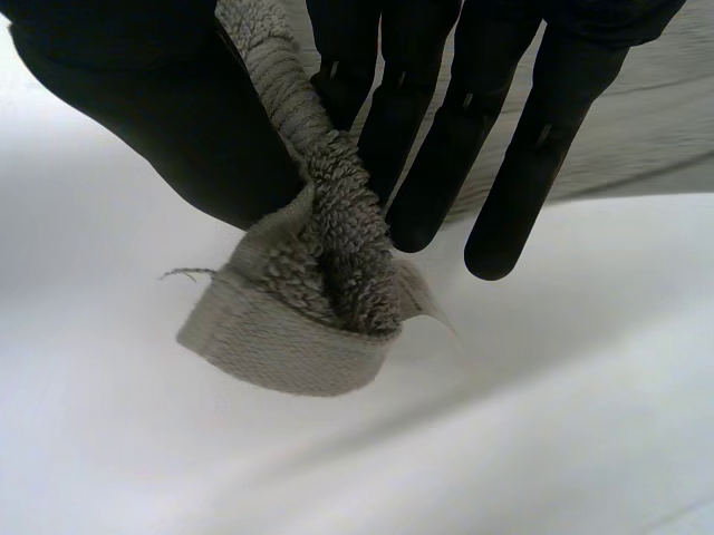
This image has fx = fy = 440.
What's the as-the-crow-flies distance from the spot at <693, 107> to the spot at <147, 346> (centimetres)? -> About 30.9 centimetres.
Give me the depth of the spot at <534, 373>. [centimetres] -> 21.2 centimetres from the camera.
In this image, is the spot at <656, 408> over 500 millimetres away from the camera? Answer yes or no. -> No
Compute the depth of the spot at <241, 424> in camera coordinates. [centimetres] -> 19.1 centimetres or so.
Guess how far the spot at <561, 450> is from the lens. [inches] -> 8.3 inches or so.
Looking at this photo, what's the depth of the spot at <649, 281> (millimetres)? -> It's 227 millimetres away.
